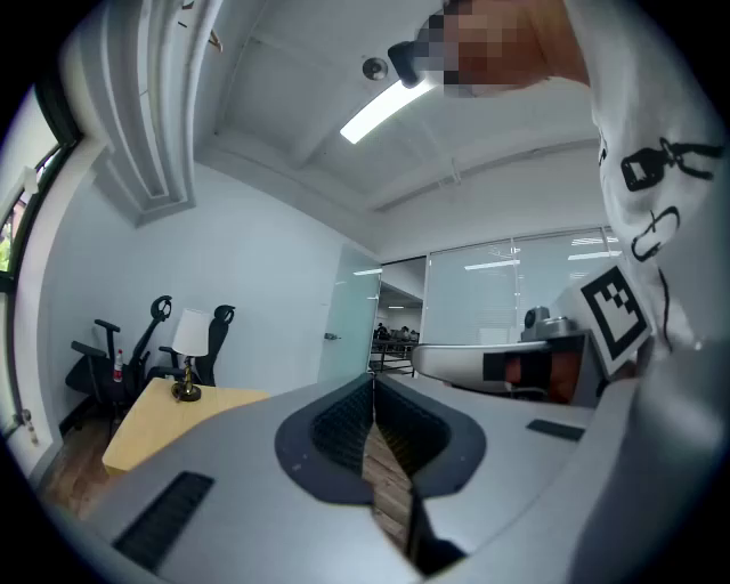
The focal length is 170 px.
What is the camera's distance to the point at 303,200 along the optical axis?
7.135ft

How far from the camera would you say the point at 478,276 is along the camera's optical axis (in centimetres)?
178.5

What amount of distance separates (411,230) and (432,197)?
66.0 cm

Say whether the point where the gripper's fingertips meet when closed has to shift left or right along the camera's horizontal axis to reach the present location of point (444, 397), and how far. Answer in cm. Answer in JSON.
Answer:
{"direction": "right", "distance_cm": 2.9}

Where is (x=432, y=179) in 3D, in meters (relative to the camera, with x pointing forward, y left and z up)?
(2.102, -0.911, 1.579)

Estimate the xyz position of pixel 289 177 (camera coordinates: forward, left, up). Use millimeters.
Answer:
(2019, 1099, 1588)

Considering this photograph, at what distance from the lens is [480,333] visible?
1.62 metres

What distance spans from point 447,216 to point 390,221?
3.546 ft

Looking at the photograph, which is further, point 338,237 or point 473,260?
point 338,237

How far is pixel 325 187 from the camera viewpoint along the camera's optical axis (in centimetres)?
241.1

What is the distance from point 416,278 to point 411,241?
1475 mm

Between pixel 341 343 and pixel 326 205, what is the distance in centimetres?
207.0

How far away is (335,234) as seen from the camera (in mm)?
2405

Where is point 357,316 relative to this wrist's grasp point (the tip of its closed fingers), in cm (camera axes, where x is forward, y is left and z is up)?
(244.4, 16.7, -32.5)

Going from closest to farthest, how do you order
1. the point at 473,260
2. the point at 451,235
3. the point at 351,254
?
the point at 473,260 → the point at 451,235 → the point at 351,254

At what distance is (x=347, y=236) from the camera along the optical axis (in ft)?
8.41

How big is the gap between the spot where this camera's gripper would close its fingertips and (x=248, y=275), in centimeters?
196.7

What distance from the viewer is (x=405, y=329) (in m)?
4.38

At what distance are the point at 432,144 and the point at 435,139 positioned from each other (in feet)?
0.27

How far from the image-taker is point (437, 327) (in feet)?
6.51

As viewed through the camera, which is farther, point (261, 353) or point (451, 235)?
point (451, 235)

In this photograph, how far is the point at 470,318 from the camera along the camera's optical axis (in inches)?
68.45

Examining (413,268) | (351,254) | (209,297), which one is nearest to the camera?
(209,297)

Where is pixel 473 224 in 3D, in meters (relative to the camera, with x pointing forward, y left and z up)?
(1.956, -1.373, 0.875)

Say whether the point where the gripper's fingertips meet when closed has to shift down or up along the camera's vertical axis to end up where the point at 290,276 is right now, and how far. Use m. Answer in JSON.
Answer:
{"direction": "up", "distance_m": 0.227}

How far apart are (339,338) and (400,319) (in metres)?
2.66

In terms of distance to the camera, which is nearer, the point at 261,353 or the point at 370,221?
the point at 261,353
